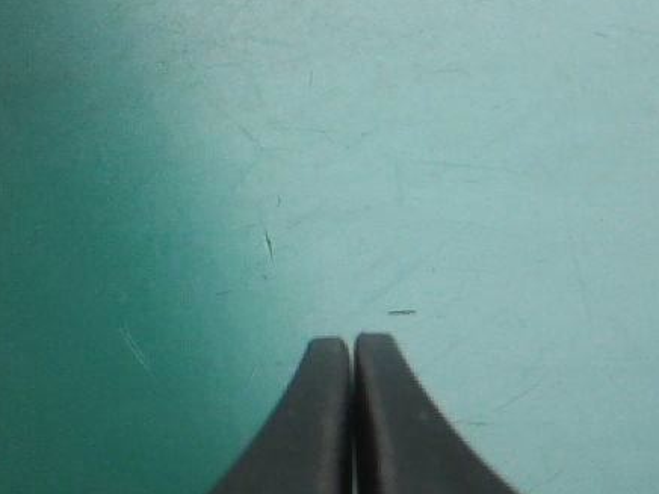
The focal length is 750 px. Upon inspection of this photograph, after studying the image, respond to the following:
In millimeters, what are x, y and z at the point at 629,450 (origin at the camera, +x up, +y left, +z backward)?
(-60, -88, -225)

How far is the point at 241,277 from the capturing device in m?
0.25

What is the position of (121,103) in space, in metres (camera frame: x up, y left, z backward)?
(0.054, 0.078, -0.279)

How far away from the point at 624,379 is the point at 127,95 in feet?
0.65

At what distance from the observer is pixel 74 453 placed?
233 mm

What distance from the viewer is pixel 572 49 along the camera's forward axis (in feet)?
0.91

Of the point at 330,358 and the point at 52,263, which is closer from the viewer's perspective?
the point at 330,358

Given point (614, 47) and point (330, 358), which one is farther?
point (614, 47)

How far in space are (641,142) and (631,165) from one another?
10mm

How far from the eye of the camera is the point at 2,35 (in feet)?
0.96

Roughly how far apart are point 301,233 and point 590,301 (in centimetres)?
9.7

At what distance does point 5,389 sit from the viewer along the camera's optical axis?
0.24m

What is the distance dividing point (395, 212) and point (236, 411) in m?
0.08

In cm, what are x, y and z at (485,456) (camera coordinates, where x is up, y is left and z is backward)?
(-6.2, -4.6, -22.7)

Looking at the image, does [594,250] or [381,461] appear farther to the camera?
[594,250]

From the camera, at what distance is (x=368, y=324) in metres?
0.24

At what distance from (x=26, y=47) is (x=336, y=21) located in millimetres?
121

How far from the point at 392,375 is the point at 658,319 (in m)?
0.17

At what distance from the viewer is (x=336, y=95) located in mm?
275

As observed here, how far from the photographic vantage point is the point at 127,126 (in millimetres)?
275

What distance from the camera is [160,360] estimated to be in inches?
9.53
